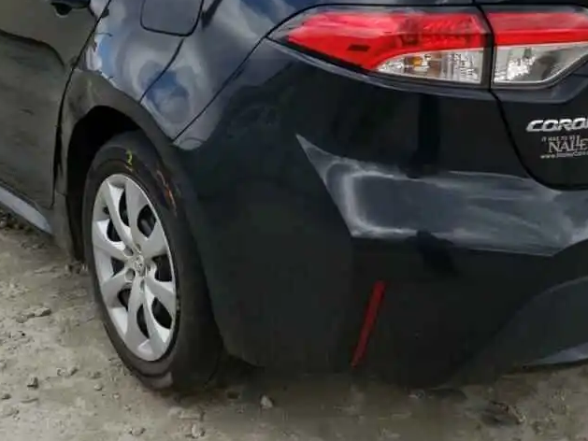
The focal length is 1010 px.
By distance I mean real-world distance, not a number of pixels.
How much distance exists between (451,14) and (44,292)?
80.3 inches

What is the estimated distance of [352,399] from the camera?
9.22 feet

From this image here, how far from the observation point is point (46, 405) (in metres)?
2.84

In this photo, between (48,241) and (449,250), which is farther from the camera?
(48,241)

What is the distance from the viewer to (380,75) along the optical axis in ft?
6.58

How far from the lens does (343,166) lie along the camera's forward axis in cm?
206

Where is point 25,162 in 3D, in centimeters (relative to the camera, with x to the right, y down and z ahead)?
(-85, -19, 326)

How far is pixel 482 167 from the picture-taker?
79.8 inches

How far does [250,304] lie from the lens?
2342mm

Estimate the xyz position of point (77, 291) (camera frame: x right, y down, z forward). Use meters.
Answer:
(-0.74, 0.24, 3.52)

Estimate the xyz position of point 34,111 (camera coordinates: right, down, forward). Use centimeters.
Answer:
(-79, -33, 311)

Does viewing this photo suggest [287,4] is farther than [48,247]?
No

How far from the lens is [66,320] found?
10.9 feet

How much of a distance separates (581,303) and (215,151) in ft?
2.84

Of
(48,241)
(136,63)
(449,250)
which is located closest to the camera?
(449,250)

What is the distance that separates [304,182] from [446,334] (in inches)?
17.1

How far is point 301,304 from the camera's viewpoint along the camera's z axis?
2.22 meters

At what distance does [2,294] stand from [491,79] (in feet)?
6.93

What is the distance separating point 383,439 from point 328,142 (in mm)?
929

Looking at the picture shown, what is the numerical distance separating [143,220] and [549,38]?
1230 mm

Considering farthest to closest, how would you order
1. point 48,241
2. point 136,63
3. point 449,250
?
point 48,241
point 136,63
point 449,250

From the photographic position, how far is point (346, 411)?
9.05ft

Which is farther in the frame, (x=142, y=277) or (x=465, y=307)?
(x=142, y=277)
